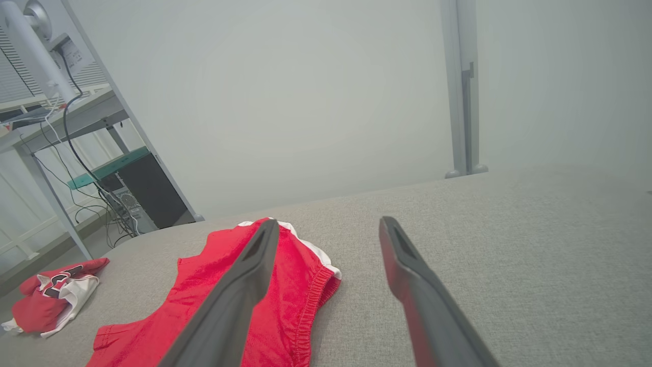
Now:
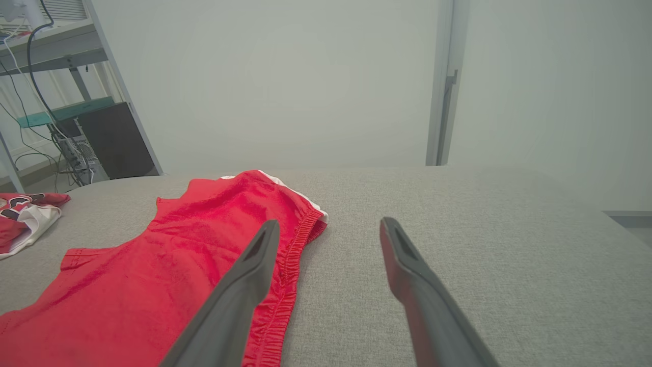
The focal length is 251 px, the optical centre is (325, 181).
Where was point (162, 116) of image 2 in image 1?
[185, 163]
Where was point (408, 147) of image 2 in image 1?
[433, 151]
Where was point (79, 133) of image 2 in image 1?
[121, 185]
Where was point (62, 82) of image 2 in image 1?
[105, 139]
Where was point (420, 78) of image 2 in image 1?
[433, 78]
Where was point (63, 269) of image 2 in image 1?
[96, 349]
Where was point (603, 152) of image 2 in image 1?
out of view
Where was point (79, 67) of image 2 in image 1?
[115, 125]
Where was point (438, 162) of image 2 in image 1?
[470, 162]
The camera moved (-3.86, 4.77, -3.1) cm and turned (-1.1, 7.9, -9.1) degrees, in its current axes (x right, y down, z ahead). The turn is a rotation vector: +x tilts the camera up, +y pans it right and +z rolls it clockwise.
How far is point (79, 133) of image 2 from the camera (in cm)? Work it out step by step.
In image 1: (121, 185)
Lens distortion: too large to triangulate
Depth ≈ 98.5 cm
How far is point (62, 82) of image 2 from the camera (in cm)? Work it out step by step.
In image 1: (105, 139)
Lens distortion: too large to triangulate
Depth ≈ 138.2 cm
